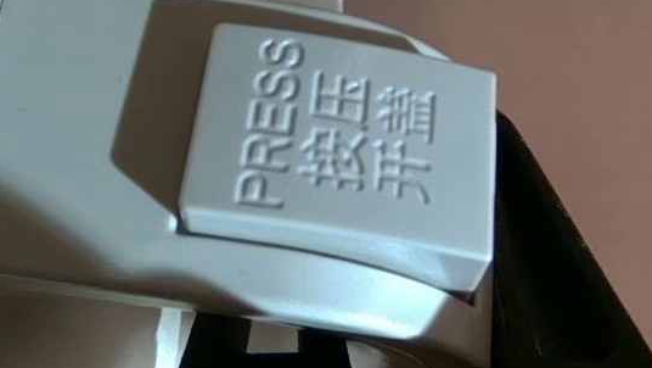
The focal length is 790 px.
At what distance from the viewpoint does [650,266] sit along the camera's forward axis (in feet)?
1.613

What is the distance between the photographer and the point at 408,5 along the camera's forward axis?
1.455 feet

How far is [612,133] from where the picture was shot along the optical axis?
43.7 centimetres

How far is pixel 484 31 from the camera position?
431 mm

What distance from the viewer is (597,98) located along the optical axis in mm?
426

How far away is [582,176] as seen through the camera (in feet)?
1.538

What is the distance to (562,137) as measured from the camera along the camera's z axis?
455 millimetres
